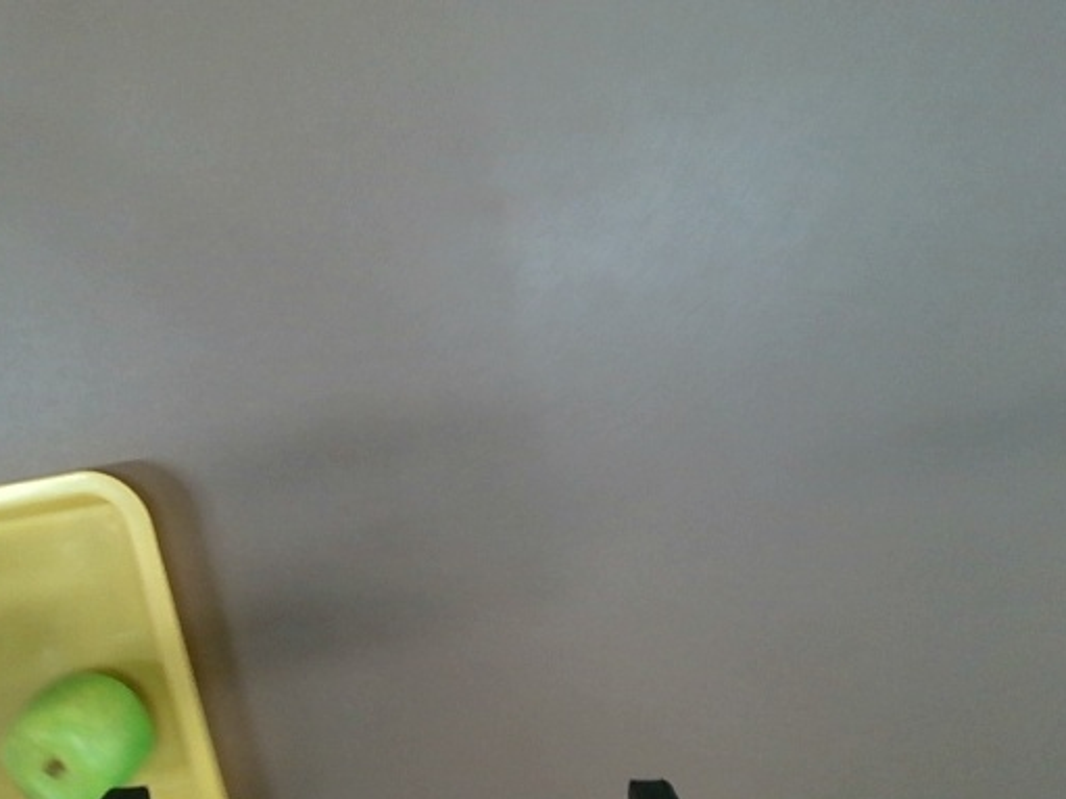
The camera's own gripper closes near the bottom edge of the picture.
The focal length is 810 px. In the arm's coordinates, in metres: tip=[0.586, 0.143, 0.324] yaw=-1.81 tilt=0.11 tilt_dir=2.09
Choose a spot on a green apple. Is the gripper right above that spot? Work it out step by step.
Green apple: pixel (86, 735)
Going straight down, the gripper lands at: (466, 499)
Gap right in the picture ≈ -0.214 m
Gap up in the picture ≈ -0.123 m
Picture right, in the arm's axes = (cos(yaw), sin(yaw)) = (cos(-1.81), sin(-1.81)) = (-0.237, -0.972)
Picture up, in the arm's axes = (-sin(yaw), cos(yaw)) = (0.972, -0.237)
Move = gap right · picture right + gap up · picture up = -0.214 · (-0.237, -0.972) + (-0.123) · (0.972, -0.237) = (-0.069, 0.237) m
Goal = tip + move = (0.586, 0.143) + (-0.069, 0.237) = (0.517, 0.380) m
Distance to move = √((-0.069)² + 0.237²) = 0.247 m
Lined up (within 0.02 m)? 0.247 ≥ 0.02, so no
